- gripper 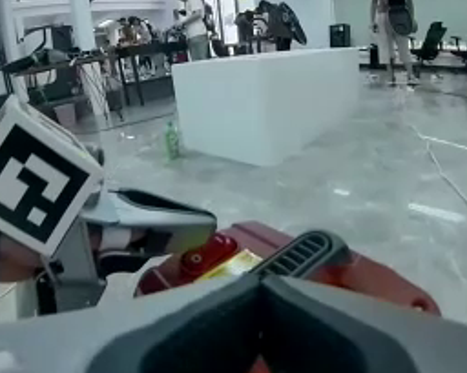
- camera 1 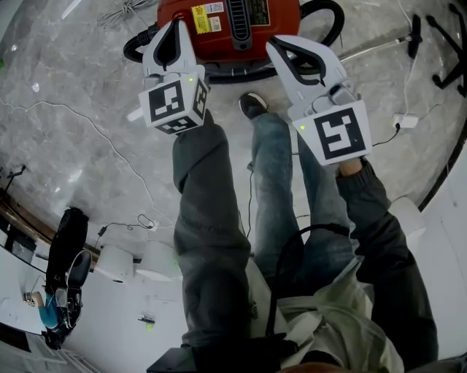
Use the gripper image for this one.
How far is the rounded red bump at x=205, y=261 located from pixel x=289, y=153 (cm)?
133.2 centimetres
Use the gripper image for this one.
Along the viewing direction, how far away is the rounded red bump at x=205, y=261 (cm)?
26.9 centimetres
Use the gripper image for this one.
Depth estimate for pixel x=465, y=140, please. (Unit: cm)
137.2 centimetres
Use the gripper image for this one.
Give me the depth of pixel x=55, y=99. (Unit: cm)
333.1 centimetres
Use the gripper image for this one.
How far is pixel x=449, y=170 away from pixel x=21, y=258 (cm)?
153.5 centimetres
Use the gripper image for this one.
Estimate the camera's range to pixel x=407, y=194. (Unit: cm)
102.0 centimetres
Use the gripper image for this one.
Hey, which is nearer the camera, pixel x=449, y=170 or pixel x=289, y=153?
pixel x=449, y=170
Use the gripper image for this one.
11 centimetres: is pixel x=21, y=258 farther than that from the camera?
yep
